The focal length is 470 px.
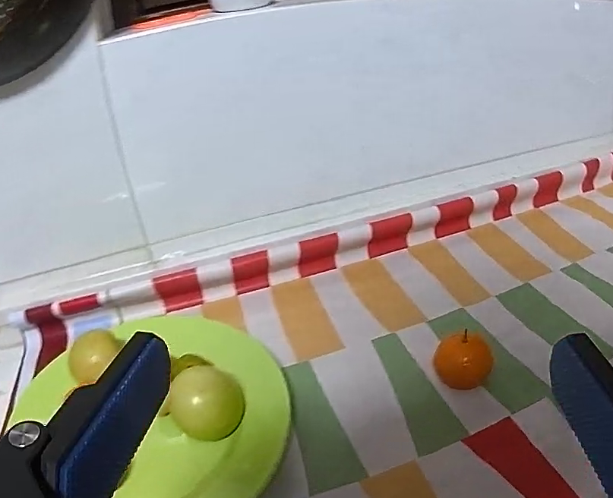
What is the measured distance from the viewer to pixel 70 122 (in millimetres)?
342

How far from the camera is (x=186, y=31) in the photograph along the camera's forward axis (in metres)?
0.335

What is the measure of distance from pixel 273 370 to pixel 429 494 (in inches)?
5.30

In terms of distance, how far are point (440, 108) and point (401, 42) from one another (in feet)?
0.266

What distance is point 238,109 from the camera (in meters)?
0.379

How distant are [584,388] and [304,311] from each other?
0.322 m

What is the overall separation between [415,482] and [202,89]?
1.074ft

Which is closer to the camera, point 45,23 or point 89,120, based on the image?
point 45,23

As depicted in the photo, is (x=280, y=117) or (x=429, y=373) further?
(x=280, y=117)

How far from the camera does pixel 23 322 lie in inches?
14.95

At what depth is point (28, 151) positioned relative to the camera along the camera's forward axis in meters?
0.341

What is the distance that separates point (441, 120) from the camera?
0.436 m

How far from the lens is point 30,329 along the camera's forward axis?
39.5cm

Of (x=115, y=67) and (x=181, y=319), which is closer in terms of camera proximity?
(x=115, y=67)

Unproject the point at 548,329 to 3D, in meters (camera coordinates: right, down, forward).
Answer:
(0.188, 0.067, 0.329)

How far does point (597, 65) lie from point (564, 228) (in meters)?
0.218

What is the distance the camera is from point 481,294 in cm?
38.3

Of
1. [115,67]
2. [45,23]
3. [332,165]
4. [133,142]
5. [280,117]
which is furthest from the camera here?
[332,165]

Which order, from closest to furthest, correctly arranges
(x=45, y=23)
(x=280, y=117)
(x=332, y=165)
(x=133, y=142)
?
(x=45, y=23), (x=133, y=142), (x=280, y=117), (x=332, y=165)

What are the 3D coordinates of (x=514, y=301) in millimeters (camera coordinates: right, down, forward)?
(174, 48, 366)

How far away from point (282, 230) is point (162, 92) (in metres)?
0.169

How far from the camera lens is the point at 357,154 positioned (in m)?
0.429

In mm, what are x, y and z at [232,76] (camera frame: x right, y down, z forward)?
(-64, -141, 364)
